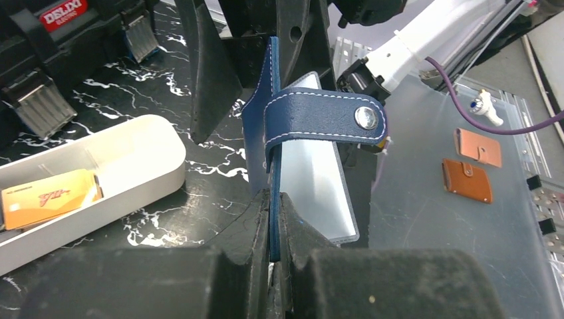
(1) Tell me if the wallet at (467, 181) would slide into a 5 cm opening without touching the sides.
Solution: No
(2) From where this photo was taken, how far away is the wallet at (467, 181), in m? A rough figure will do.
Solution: 0.60
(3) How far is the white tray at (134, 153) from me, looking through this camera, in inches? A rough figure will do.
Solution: 18
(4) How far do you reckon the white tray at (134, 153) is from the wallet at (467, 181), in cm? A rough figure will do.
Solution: 65
